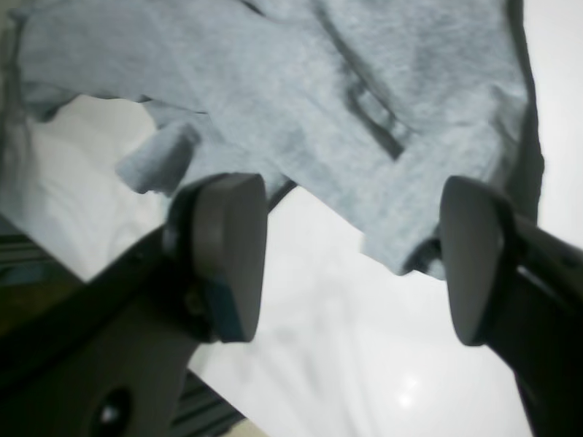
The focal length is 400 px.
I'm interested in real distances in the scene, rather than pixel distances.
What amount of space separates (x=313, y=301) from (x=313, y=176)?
0.096 m

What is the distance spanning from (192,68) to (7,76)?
1.602ft

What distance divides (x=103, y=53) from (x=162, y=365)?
47.0 cm

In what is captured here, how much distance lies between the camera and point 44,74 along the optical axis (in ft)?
1.847

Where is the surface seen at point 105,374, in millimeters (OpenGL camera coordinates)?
(-29, -24, -67)

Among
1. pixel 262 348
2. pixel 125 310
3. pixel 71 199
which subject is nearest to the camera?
pixel 125 310

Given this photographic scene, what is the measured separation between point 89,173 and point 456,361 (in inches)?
18.15

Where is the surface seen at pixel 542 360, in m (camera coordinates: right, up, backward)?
(0.046, -0.026, -0.067)

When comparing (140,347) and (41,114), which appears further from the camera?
(41,114)

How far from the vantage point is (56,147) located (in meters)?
0.569

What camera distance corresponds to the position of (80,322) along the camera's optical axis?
0.067 meters

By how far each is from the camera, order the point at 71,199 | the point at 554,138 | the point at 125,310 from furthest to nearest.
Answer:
the point at 71,199
the point at 554,138
the point at 125,310

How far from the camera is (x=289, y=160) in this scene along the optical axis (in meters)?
0.290

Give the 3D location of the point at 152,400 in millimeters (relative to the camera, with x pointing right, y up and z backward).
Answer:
(-25, -34, -78)

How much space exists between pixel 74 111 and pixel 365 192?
0.443 m

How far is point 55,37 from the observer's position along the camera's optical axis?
1.740 ft

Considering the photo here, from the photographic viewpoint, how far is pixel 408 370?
0.251 meters

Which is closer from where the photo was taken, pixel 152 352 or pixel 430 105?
pixel 152 352

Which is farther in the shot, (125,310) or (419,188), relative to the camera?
(419,188)

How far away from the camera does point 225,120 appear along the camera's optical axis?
0.329m

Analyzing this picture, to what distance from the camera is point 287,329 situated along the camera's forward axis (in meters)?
0.322

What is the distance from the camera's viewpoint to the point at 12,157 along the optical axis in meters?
0.672

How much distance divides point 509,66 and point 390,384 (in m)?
0.206
